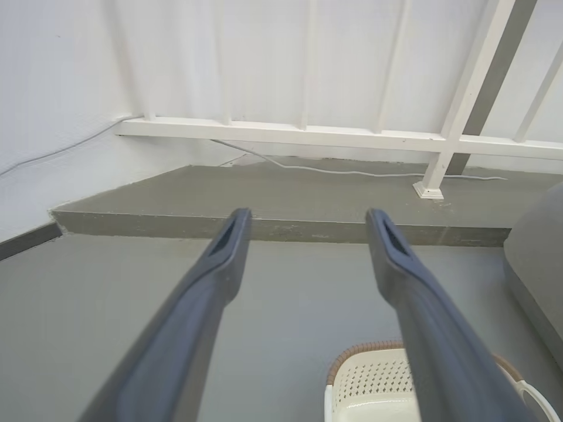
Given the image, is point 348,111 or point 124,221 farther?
point 348,111

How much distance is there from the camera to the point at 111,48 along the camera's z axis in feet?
2.060

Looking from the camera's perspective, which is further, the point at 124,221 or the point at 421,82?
the point at 421,82

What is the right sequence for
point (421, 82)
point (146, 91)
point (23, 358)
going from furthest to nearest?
point (421, 82)
point (146, 91)
point (23, 358)

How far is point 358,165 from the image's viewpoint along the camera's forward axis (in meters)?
0.966

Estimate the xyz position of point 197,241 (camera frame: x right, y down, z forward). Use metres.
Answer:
(-0.223, 0.080, 0.779)

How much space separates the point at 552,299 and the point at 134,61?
38.75 inches

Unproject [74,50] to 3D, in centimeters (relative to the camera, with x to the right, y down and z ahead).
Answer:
(-43.2, -33.5, 58.8)

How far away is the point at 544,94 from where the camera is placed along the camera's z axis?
0.647 m

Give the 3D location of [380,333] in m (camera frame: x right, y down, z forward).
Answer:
(0.205, 0.255, 0.585)

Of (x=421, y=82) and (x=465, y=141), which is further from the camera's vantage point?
(x=421, y=82)

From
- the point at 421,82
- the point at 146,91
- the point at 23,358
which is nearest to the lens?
the point at 23,358

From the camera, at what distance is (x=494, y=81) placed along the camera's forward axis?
80.2 centimetres

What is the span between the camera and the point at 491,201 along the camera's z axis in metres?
0.824

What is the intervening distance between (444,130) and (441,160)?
0.084 m

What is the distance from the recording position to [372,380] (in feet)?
1.561

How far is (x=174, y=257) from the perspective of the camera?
73.2 cm

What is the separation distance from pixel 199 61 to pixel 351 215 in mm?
595

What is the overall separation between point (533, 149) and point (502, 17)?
380 millimetres

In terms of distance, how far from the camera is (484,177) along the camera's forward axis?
3.073ft

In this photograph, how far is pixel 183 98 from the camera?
0.802 metres

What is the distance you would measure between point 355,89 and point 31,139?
2.835 ft

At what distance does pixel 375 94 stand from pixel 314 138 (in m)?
0.335
